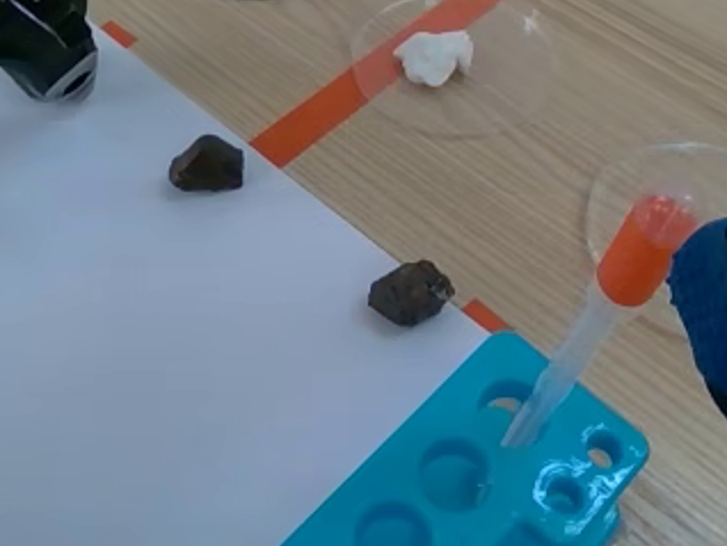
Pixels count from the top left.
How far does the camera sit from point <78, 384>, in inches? 12.3 inches.
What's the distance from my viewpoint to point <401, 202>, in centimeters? 35.6 centimeters.
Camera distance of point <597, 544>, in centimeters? 27.1 centimeters.
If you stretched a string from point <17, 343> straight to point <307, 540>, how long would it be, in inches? 5.2 inches.
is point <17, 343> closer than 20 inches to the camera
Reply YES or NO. YES.
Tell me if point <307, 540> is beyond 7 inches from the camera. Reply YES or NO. YES.
